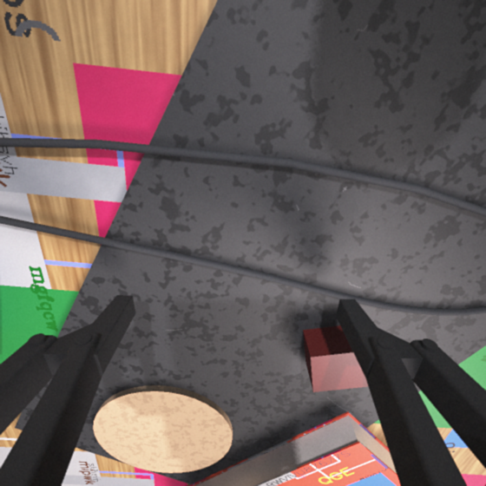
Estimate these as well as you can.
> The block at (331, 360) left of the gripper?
no
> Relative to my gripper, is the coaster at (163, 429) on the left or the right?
left
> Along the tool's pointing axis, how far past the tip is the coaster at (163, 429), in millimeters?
12 millimeters
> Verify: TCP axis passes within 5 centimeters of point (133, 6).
no
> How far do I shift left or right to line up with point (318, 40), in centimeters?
right by 2.8 centimeters
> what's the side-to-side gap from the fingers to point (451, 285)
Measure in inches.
right by 4.2 inches
